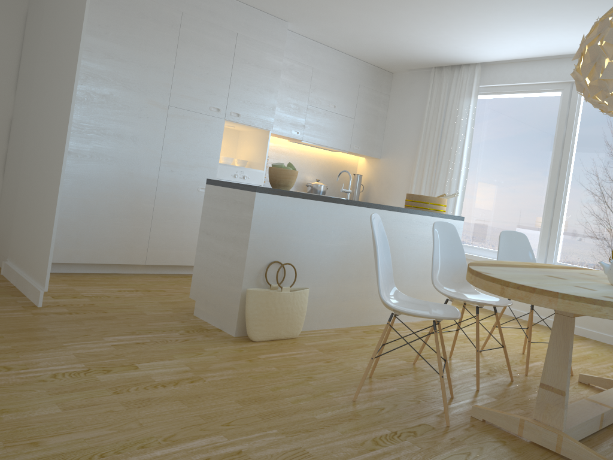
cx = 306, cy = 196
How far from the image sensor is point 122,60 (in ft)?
14.6

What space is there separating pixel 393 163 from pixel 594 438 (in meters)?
4.66

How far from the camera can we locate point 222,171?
17.2ft

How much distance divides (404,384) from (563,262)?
10.4 ft

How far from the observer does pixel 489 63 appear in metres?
6.01

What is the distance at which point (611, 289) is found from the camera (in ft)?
7.68

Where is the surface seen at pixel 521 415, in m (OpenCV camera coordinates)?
(1.09, 1.11, 2.68)

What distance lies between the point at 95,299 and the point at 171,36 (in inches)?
94.4

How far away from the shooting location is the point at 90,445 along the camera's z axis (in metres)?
1.79

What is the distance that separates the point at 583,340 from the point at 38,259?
180 inches

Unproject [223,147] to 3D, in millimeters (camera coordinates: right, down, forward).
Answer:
(-920, -549, 5880)

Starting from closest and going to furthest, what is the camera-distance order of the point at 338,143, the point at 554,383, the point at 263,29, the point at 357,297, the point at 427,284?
1. the point at 554,383
2. the point at 357,297
3. the point at 427,284
4. the point at 263,29
5. the point at 338,143

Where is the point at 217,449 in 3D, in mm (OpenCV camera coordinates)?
(-317, 901, 1887)

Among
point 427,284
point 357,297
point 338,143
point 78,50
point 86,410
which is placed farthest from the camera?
point 338,143

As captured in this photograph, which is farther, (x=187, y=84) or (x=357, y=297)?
(x=187, y=84)

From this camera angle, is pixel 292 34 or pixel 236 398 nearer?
pixel 236 398

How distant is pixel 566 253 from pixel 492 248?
2.59 feet

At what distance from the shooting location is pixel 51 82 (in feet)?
12.1

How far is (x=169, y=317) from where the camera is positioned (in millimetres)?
3515

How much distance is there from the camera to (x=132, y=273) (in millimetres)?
4809

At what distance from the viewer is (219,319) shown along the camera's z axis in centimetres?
343

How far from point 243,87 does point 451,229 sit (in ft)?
8.90

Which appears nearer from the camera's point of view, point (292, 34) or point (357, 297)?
point (357, 297)
